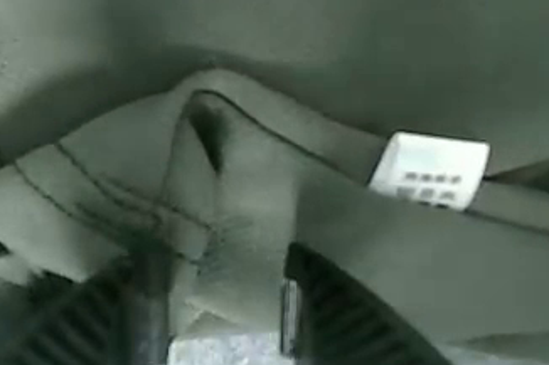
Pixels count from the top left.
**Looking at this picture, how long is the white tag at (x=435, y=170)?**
19 millimeters

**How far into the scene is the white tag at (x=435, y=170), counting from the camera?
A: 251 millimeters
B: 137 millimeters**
B

